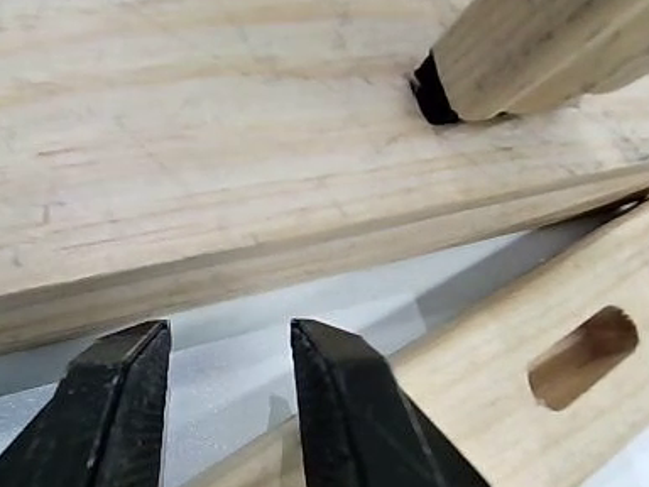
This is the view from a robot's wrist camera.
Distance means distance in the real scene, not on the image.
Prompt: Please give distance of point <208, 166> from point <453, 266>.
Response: ~7.5 centimetres

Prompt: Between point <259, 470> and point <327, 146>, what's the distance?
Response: Approximately 6.4 centimetres.

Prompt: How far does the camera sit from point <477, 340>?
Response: Approximately 10.9 centimetres.

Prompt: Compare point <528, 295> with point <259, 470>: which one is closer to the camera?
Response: Point <259, 470> is nearer.

